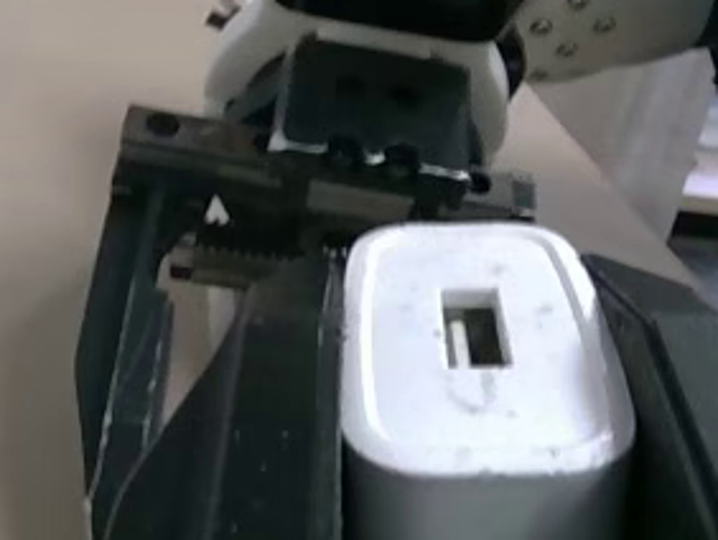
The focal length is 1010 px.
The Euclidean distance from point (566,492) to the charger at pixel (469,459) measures 0.007 metres.
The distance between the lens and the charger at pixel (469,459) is 0.071 metres.
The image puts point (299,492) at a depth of 0.063 metres.
